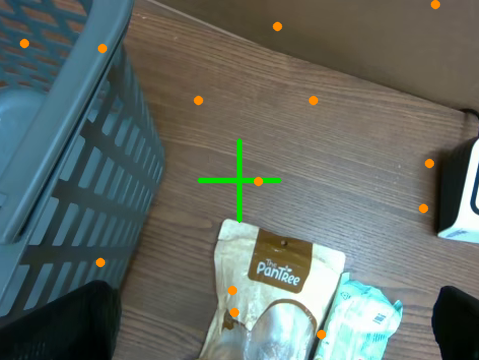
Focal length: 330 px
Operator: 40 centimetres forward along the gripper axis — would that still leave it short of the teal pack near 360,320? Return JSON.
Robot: {"result": false}
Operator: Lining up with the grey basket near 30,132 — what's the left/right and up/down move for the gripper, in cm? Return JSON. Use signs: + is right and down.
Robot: {"right_cm": -11.0, "down_cm": -2.8}
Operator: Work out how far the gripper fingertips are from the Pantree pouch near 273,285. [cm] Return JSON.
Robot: {"result_cm": 27.8}
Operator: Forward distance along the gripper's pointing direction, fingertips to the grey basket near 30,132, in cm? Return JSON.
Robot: {"result_cm": 7.3}
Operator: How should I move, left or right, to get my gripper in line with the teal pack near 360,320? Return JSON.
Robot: {"result": "right"}
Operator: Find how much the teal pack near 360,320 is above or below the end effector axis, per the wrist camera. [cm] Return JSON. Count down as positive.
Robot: {"down_cm": 23.1}
